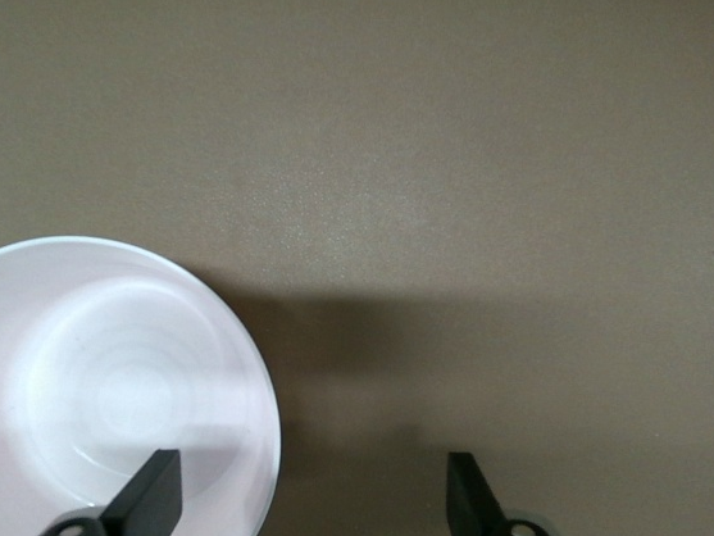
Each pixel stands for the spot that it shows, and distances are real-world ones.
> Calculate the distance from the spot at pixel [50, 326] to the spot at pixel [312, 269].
9.8 centimeters
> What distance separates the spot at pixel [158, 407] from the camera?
18.3 centimeters
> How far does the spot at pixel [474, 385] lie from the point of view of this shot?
19.0 centimeters
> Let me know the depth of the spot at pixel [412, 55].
19.2 centimeters
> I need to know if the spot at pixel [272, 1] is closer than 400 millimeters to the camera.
Yes
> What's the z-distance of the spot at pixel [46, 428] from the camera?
18.0 centimeters
